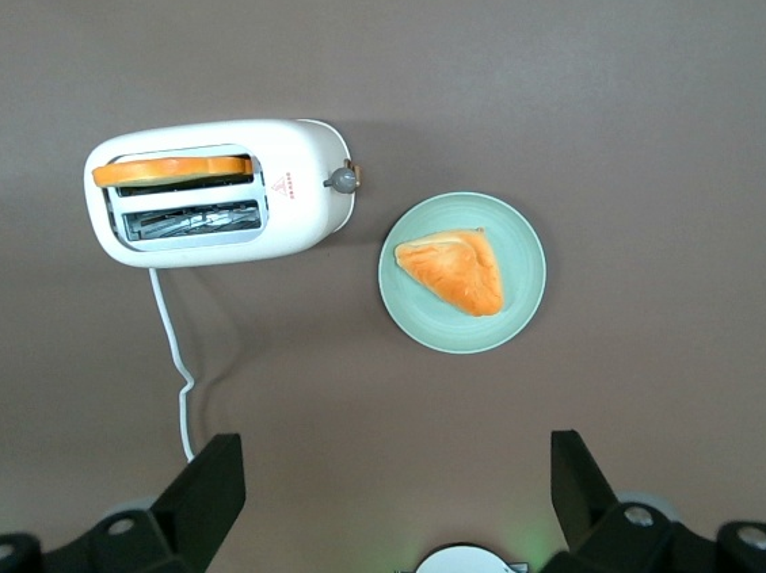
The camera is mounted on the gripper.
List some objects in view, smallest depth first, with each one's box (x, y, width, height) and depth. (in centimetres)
bread slice: [92, 156, 160, 31]; 41.4 cm
white toaster: [84, 119, 275, 149]; 46.7 cm
triangular bread pastry: [395, 228, 109, 88]; 59.8 cm
green plate: [378, 192, 168, 162]; 65.0 cm

